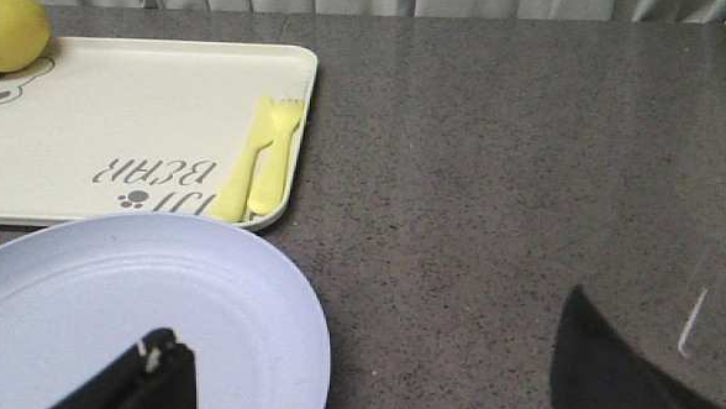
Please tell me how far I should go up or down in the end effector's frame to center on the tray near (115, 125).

46 millimeters down

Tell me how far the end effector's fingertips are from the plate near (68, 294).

approx. 289 millimeters

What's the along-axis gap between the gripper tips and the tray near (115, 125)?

approx. 386 millimeters

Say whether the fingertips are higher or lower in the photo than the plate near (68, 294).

lower

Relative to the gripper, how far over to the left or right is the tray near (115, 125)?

201 millimeters left

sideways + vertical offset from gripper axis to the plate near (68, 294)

170 millimeters left, 103 millimeters down

